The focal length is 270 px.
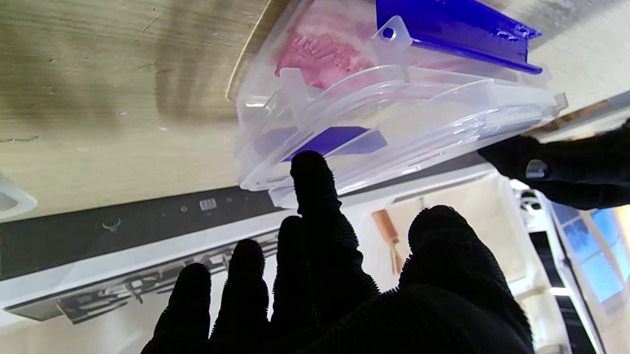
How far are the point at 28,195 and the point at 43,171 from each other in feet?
0.29

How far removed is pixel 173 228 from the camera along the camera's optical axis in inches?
16.58

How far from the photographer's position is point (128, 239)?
387 millimetres

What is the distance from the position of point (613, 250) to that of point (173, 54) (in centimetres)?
179.8

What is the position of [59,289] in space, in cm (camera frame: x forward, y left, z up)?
(33.2, 30.8, -14.0)

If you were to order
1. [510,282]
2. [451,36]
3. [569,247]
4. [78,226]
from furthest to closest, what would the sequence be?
1. [569,247]
2. [510,282]
3. [78,226]
4. [451,36]

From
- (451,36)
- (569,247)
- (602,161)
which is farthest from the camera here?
(569,247)

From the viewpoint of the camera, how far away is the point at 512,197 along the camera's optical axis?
0.85 meters

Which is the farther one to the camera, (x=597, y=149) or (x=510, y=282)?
(x=510, y=282)

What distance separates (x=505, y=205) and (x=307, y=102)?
95.8 centimetres

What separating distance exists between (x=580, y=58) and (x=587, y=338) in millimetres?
1369

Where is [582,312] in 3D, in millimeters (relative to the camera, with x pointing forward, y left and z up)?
(1062, -1123, -540)

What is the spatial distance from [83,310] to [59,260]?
0.240ft

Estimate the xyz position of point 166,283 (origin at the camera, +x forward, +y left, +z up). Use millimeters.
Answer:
(388, 201, -152)

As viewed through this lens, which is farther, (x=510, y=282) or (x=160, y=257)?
(x=510, y=282)

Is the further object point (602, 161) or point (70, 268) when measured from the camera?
point (70, 268)

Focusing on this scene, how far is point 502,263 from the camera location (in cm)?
76.7

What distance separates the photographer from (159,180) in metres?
0.34

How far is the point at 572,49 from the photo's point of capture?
27.4cm

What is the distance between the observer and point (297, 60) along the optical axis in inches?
5.69

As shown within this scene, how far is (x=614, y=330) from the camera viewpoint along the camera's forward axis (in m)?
1.05

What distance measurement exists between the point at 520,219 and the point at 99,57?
3.523 feet

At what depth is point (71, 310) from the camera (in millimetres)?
329
